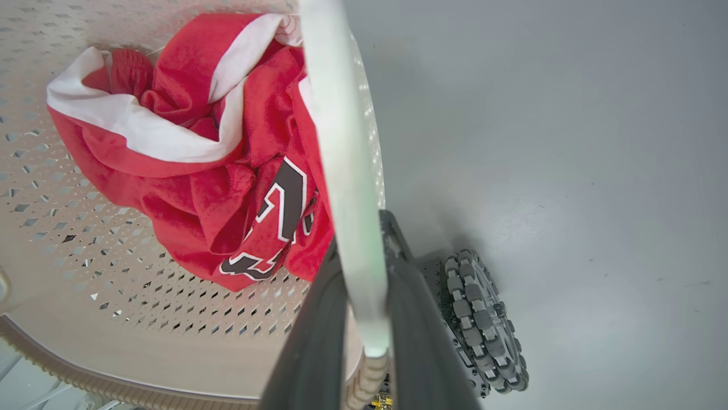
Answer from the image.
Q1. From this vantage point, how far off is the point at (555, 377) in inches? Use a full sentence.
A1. The point at (555, 377) lies at roughly 20.0 inches from the camera.

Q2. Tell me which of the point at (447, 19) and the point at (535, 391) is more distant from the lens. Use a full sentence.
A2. Out of the point at (447, 19) and the point at (535, 391), the one further from the camera is the point at (535, 391).

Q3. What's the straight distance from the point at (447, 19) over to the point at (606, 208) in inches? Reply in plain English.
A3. Straight-line distance, the point at (447, 19) to the point at (606, 208): 13.9 inches.

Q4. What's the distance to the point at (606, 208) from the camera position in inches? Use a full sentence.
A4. The estimated depth of the point at (606, 208) from the camera is 15.7 inches.

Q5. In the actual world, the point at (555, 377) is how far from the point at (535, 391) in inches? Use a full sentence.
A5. The actual distance between the point at (555, 377) and the point at (535, 391) is close to 2.0 inches.

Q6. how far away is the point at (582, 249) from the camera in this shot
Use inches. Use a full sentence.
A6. The z-distance from the camera to the point at (582, 249) is 16.7 inches.

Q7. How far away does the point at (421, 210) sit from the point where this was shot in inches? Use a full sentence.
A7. In this image, the depth of the point at (421, 210) is roughly 18.6 inches.

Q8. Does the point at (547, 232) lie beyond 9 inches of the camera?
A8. Yes

